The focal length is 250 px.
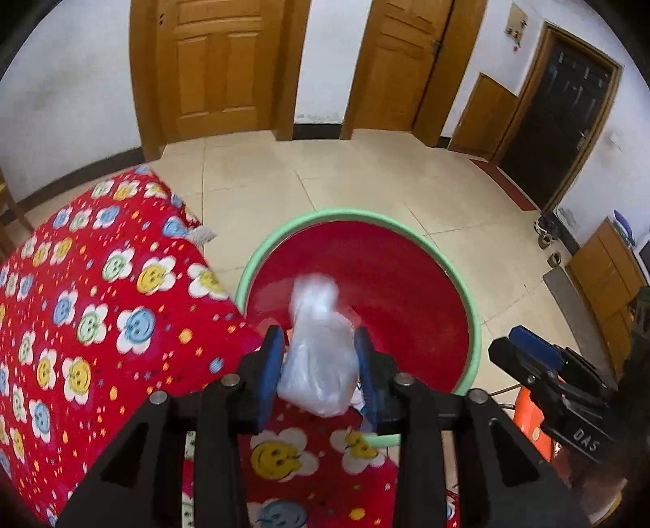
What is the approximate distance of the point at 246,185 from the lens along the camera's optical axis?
114.5 cm

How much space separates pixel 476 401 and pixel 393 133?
2298 mm

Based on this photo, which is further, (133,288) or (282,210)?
(282,210)

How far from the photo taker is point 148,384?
0.12m

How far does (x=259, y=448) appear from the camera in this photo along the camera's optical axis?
0.377 ft

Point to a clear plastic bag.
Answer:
(321, 358)

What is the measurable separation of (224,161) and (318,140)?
2.184ft

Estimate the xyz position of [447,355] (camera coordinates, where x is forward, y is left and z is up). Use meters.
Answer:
(0.228, -0.132, -0.092)

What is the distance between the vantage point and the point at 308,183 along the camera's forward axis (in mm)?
1220

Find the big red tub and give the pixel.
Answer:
(406,284)

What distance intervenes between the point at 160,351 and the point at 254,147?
1.52 metres

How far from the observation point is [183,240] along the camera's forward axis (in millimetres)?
196

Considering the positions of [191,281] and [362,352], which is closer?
[362,352]

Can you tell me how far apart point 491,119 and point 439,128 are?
74.4 cm

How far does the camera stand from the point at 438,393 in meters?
0.07

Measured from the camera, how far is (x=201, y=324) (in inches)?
6.04

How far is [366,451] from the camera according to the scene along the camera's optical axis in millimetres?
122

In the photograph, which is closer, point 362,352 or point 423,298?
point 362,352

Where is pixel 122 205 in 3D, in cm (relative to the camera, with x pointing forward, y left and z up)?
(21.2, 22.9, 7.3)

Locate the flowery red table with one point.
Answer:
[102, 309]
